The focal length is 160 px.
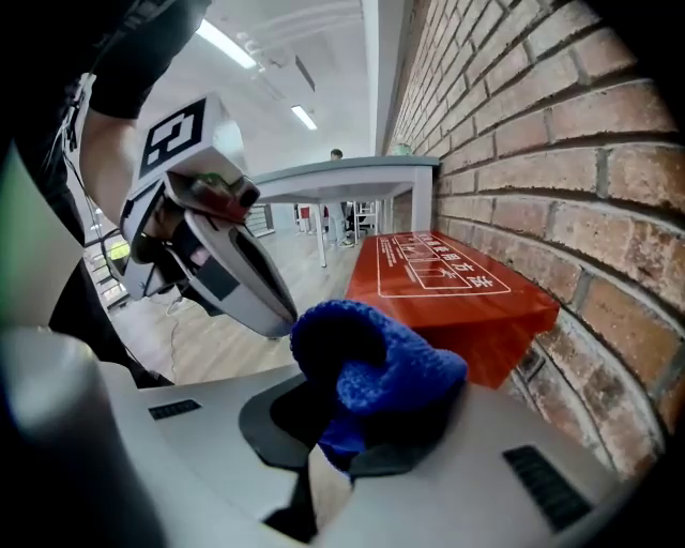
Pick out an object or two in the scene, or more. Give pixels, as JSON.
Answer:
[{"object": "cloth", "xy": [375, 375]}]

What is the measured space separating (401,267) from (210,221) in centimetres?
19.0

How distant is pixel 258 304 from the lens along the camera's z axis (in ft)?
0.306

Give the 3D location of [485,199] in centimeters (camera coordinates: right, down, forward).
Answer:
(25.7, -14.3, 22.8)

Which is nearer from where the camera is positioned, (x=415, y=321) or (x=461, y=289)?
(x=415, y=321)

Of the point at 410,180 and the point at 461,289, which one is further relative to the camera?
the point at 410,180

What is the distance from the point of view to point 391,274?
0.570 ft

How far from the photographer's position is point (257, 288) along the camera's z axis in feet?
0.316

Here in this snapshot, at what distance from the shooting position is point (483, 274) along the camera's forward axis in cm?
14.4

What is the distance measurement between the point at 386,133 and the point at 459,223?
1643 mm

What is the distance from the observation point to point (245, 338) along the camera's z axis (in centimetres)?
81.0

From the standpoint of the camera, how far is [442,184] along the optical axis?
1.309 ft

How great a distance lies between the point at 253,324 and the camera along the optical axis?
0.322ft

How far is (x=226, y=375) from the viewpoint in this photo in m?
0.576

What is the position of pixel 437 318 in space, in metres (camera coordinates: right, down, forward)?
(0.061, 0.028, 0.098)

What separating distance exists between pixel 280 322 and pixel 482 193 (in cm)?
38.2

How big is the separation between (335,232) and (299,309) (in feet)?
6.492

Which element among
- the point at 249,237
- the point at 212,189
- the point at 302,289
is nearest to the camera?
the point at 212,189
